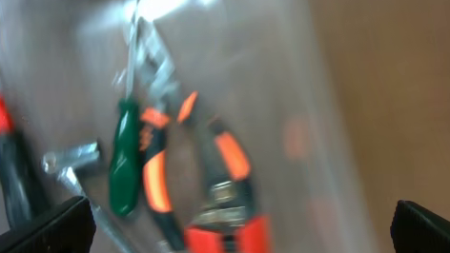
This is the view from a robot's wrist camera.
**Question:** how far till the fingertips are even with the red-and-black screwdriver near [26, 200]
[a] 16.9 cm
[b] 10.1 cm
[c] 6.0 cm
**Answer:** c

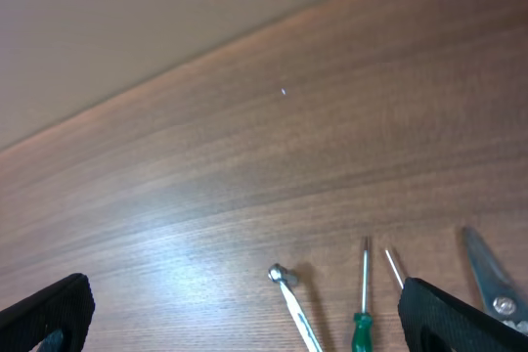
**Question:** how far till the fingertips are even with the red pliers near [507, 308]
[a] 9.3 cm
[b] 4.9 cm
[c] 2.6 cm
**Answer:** a

